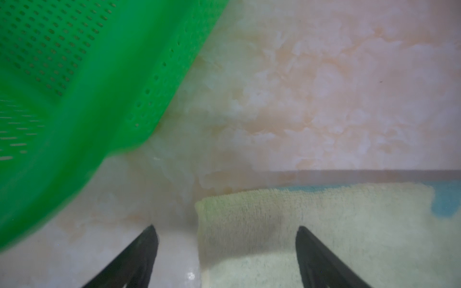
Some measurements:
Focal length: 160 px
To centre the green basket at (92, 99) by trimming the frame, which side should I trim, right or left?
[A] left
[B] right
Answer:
[B]
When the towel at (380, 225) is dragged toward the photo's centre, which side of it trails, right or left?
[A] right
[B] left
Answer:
[A]
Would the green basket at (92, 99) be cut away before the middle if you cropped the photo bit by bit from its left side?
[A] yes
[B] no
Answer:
[A]
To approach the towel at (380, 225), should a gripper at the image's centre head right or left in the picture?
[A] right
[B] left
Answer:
[A]
